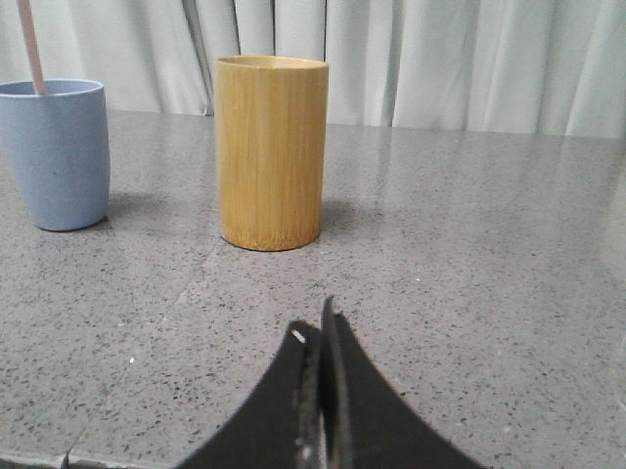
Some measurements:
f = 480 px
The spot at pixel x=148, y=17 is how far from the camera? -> 0.737 m
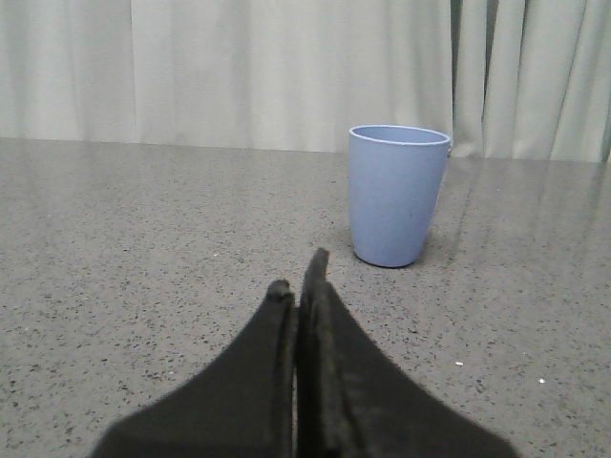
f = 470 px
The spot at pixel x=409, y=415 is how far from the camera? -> 0.063 m
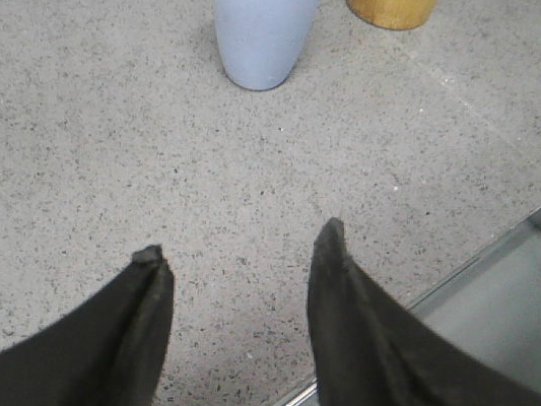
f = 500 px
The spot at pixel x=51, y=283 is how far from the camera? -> 0.295 m
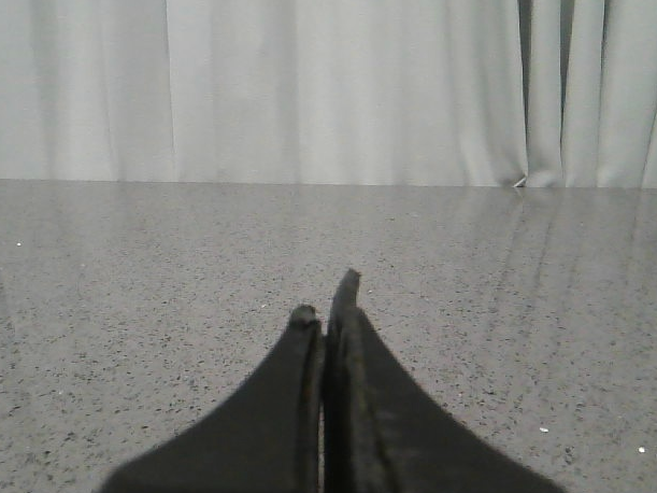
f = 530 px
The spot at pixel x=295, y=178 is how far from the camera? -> 0.791 m
